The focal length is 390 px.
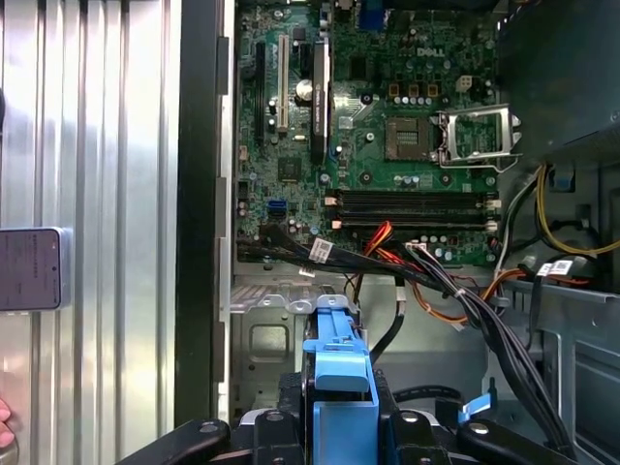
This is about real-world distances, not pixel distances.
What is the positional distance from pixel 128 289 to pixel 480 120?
1.218 ft

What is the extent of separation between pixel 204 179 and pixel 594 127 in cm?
25.4

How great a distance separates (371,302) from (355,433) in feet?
0.84

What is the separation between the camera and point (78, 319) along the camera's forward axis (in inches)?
14.31

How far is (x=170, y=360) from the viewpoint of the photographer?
0.36 metres

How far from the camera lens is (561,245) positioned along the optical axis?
0.33m

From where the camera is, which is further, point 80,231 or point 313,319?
point 80,231

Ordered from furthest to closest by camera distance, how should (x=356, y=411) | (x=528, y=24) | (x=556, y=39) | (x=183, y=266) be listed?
(x=528, y=24) → (x=556, y=39) → (x=183, y=266) → (x=356, y=411)

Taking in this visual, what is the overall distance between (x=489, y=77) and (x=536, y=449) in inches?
14.08

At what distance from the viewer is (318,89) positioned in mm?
289

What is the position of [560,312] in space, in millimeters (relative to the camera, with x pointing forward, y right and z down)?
(271, 180, 54)

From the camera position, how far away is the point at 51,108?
14.35 inches

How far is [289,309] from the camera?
0.694ft

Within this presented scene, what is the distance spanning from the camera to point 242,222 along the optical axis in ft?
1.16

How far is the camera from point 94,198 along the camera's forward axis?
1.198 ft

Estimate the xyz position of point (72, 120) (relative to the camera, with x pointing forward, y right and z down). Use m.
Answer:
(0.365, -0.226, -0.111)

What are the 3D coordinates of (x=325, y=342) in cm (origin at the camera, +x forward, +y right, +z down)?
(15.8, 0.7, 4.3)

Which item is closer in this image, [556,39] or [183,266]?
[183,266]

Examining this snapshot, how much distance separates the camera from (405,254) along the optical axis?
0.31 metres

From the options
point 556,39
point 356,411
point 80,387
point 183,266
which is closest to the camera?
point 356,411

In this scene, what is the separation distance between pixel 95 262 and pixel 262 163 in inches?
7.29

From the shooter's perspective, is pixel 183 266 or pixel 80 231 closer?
pixel 183 266

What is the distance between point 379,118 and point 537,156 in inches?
5.45
